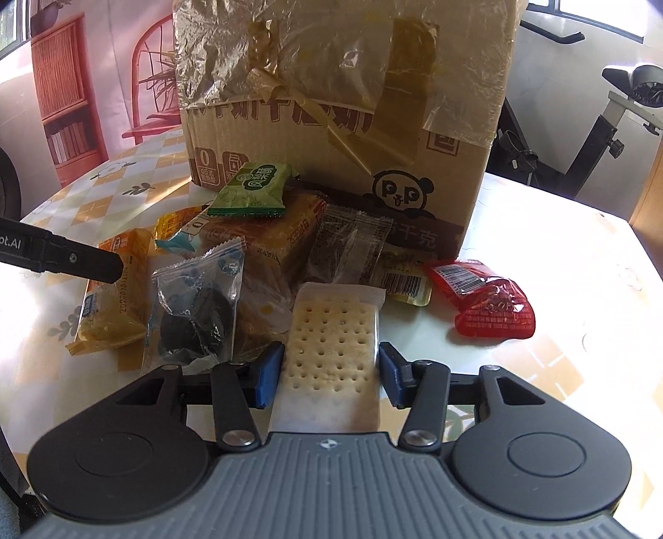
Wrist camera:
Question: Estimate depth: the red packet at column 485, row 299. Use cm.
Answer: Maybe 17.9 centimetres.

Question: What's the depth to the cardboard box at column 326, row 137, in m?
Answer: Depth: 0.210 metres.

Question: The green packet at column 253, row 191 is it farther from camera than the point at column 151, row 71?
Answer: No.

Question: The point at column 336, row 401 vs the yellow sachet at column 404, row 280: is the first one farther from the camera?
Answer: No.

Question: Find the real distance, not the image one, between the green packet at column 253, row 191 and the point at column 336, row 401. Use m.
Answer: Looks like 0.143 metres.

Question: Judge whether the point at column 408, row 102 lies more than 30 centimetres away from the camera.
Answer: No.

